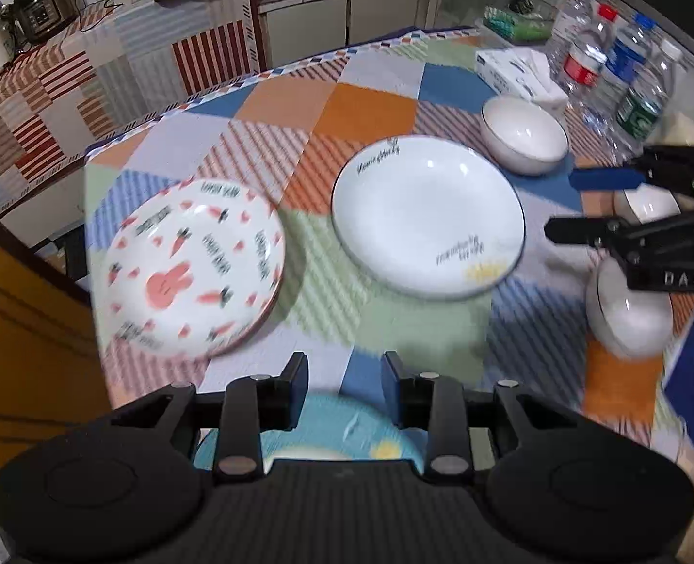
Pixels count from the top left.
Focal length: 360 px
### Between the spot at pixel <239, 288> and the spot at pixel <272, 518>, what's the distance in centimetres? Tell me briefly.
Roughly 30.9 centimeters in a straight line.

### The spot at pixel <618, 205> closer than 80 centimeters to the lens?
yes

### Range to the spot at pixel <239, 288> in centimetres? Tell me briefly.
Depth: 34.1 centimeters.

### If I'm looking through this camera, how far away is the spot at pixel <252, 142> in centimetres? Tell me briefly.
Around 43.7 centimeters.

### What's the camera's distance to the spot at pixel <337, 294> in centimetres? Tell me briefly.
I'd say 34.9 centimeters.

### From where the camera is, is the spot at pixel <272, 518> the more distant one compared to the spot at pixel <446, 135>?
no

### depth of the spot at pixel <92, 88>
[centimetres] Tell me briefly.
Approximately 84.8 centimeters.

